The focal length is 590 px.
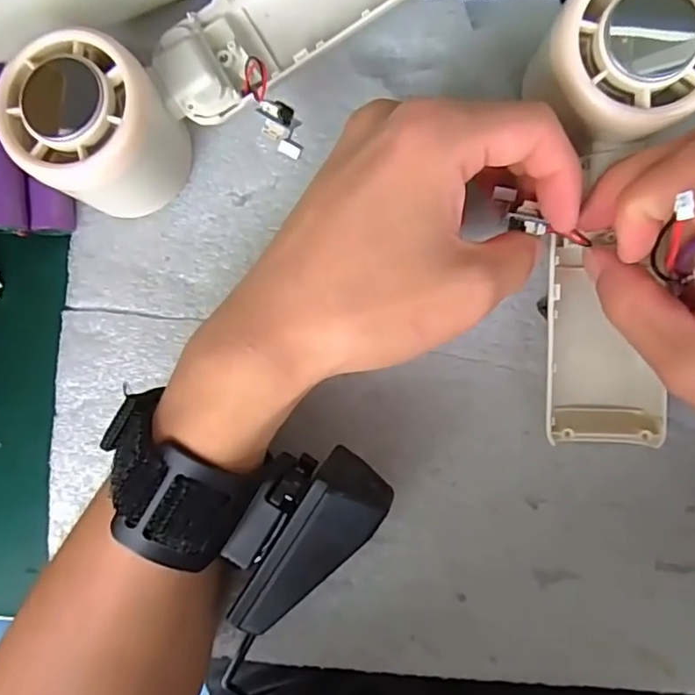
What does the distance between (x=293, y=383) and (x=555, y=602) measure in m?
0.142

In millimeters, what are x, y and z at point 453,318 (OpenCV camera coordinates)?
(31, -9, 176)

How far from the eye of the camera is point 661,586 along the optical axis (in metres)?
0.226

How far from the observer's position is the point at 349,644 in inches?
9.24

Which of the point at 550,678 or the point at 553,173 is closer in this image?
the point at 553,173

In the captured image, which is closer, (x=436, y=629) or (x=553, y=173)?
(x=553, y=173)

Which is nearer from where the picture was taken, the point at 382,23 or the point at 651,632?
the point at 651,632

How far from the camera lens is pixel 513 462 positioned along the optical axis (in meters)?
0.235

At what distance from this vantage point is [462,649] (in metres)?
0.230

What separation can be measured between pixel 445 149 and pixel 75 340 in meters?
0.178

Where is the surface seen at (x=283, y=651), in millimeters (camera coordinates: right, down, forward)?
(-26, 123, 239)

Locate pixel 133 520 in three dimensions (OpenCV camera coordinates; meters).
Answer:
(-0.064, 0.052, 0.174)

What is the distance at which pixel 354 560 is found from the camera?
236mm

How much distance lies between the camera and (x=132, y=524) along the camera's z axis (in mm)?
174

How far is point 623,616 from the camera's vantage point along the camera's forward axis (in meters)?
0.226

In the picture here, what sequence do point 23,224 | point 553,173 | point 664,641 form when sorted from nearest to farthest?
point 553,173, point 664,641, point 23,224

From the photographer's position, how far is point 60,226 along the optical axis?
253mm

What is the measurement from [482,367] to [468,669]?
0.117 m

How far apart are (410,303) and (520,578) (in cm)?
12.9

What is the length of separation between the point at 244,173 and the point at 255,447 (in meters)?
0.127

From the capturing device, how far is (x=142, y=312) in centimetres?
24.9

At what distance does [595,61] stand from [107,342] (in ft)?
0.697

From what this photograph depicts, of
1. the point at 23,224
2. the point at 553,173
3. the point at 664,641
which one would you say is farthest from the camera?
the point at 23,224
